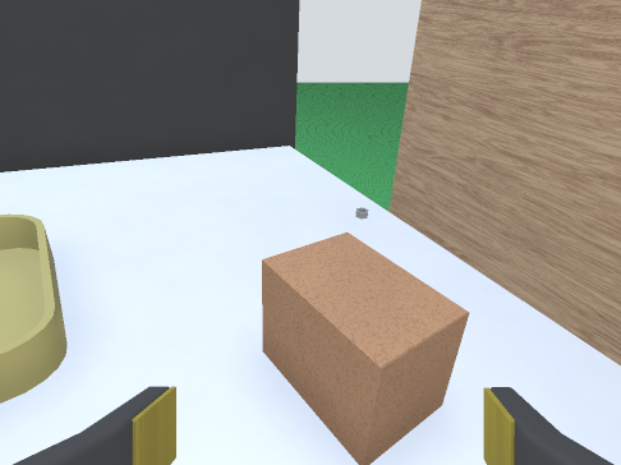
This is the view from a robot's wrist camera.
Along the tool's pointing axis, how far past the tip is the box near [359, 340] in centimeters?
9.1 cm.
Along the tool's pointing axis, how far past the tip is the nut in centimeters?
41.2 cm.
Along the tool's pointing axis, how far past the tip is point [202, 274] in centimeters?
27.2 cm.
